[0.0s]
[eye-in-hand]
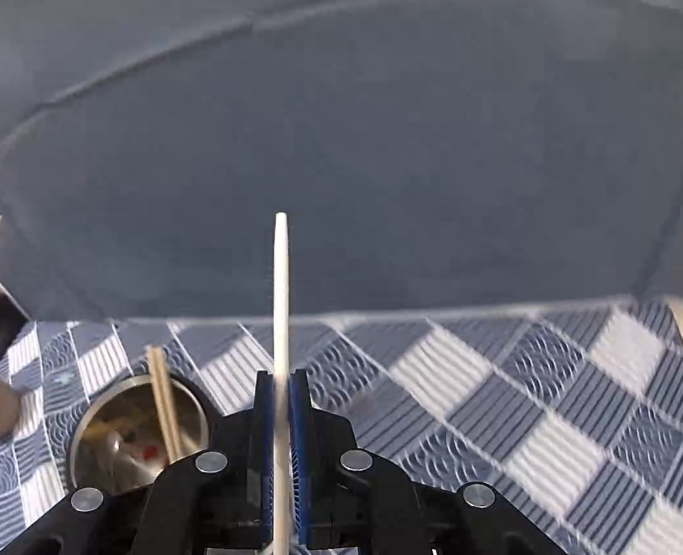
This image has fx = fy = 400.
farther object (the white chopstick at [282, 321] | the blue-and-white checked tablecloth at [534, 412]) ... blue-and-white checked tablecloth
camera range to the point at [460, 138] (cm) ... 27.9
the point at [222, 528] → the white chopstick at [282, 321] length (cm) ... 7.9
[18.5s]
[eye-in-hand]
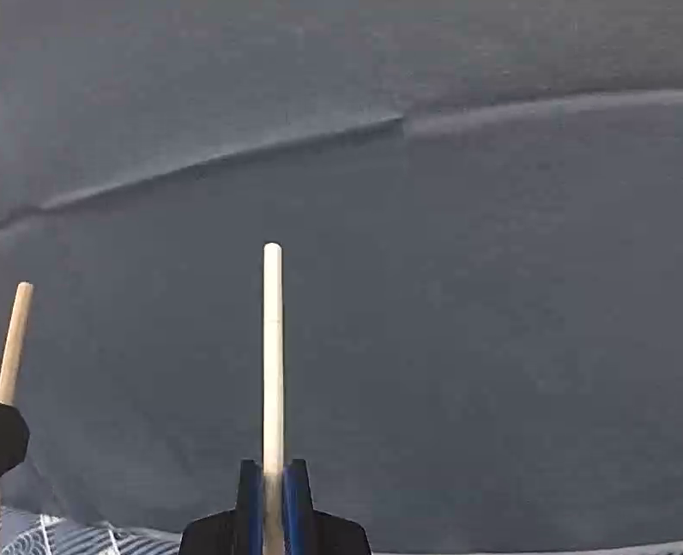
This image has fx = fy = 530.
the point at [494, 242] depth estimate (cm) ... 23.4
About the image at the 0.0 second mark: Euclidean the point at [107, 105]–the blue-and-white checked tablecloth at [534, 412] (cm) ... 46.4
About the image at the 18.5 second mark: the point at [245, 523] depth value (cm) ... 8.6
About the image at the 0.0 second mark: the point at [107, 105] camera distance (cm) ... 27.2
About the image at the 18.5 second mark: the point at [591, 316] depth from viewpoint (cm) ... 24.0
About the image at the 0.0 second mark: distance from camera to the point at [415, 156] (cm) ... 29.5
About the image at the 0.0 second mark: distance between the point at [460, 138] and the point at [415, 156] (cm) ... 3.8
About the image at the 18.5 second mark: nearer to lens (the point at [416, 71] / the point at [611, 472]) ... point at [416, 71]
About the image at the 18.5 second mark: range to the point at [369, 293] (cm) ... 26.0
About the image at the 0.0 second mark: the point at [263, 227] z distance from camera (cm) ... 36.1
